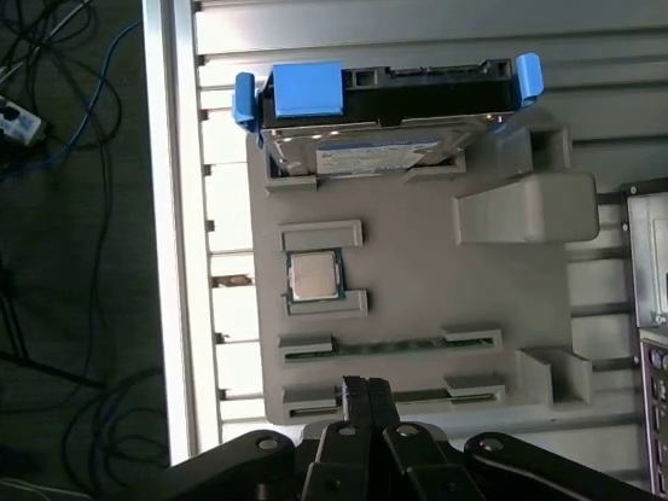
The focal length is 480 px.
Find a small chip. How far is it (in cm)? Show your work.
Position in the image: (313, 272)
Edge pixels: (288, 278), (340, 274)
Apparent size = sqrt((340 - 288)^2 + (278 - 274)^2) = 52 px
Physical size: about 3.5 cm
Distance from the camera = focal length * physical size / apparent size = 480 * 3.5 / 52 = 32.3 cm
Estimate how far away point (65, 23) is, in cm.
116.4
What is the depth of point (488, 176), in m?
0.333
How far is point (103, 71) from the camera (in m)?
1.165
